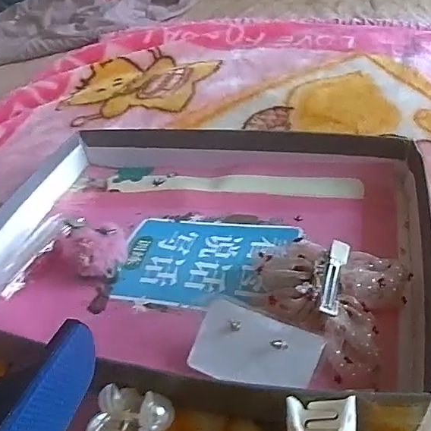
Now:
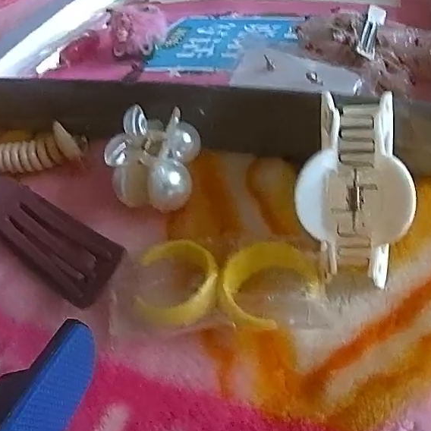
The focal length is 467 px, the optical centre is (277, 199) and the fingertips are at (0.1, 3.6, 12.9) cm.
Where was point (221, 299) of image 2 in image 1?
out of view
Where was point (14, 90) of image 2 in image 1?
out of view
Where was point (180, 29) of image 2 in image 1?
[141, 240]
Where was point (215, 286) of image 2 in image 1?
out of view
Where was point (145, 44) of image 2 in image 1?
[108, 268]
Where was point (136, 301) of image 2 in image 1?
out of view
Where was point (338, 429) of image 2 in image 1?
out of view
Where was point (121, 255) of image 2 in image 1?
out of view
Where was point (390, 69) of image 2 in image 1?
[354, 319]
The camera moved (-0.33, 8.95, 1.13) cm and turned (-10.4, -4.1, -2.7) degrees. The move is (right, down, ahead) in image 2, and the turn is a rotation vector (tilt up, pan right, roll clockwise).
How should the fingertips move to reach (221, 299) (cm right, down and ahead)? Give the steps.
Same point in image 1: out of view, so can't triangulate
Depth by eye ≈ 17.0 cm
Right of the camera = (x - centre x) * depth / focal length = (221 - 277) * 17.0 / 467 = -2.0 cm
Down from the camera = (y - centre y) * depth / focal length = (299 - 199) * 17.0 / 467 = 3.6 cm
From the fingertips = (right, down, depth) - fingertips = (-2.0, 3.6, 17.0) - (0.1, 3.6, 12.9) = (-2.1, 0.0, 4.1) cm
Between the fingers? no
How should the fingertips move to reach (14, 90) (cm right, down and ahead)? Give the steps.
Same point in image 1: out of view, so can't triangulate
Depth by eye ≈ 23.1 cm
Right of the camera ≈ -15.1 cm
Down from the camera ≈ -6.2 cm
From the fingertips = (right, down, depth) - fingertips = (-15.1, -6.2, 23.1) - (0.1, 3.6, 12.9) = (-15.2, -9.8, 10.2) cm
Between the fingers? no
